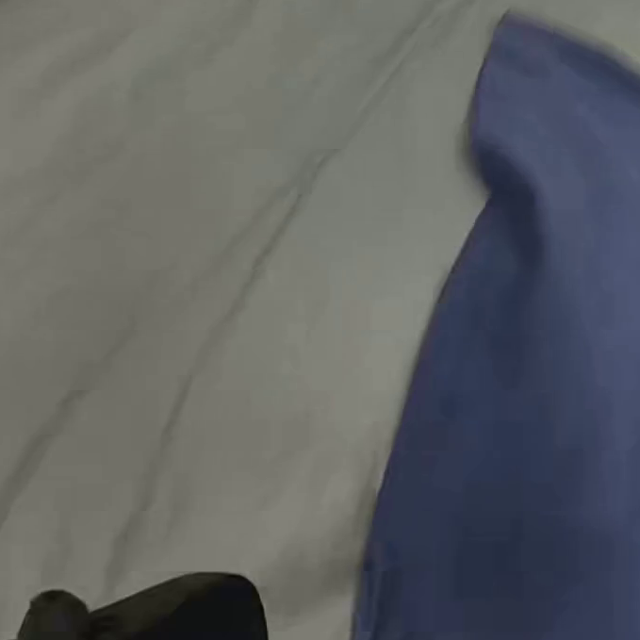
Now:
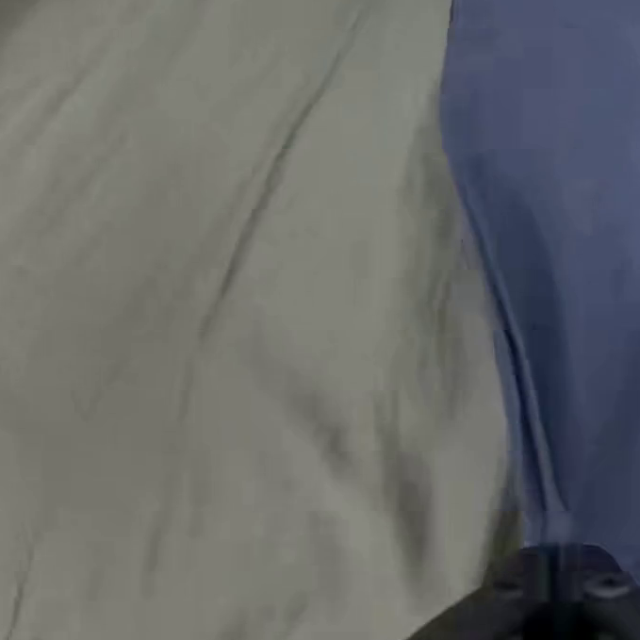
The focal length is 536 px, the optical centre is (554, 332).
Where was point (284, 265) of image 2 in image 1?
[292, 300]
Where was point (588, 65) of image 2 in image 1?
[585, 179]
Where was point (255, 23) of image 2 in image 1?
[296, 44]
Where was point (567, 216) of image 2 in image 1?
[547, 318]
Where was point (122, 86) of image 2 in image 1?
[156, 61]
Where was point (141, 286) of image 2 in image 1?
[148, 278]
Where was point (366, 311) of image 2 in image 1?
[362, 364]
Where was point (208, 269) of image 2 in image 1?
[218, 282]
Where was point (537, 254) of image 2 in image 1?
[517, 346]
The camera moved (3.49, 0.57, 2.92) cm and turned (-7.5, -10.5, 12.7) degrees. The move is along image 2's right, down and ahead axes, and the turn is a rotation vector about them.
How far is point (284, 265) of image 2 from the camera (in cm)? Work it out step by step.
In image 1: (292, 300)
Lens distortion: too large to triangulate
Depth: about 20.5 cm
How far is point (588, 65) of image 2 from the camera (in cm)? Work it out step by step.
In image 1: (585, 179)
Lens distortion: too large to triangulate
Depth: about 30.4 cm
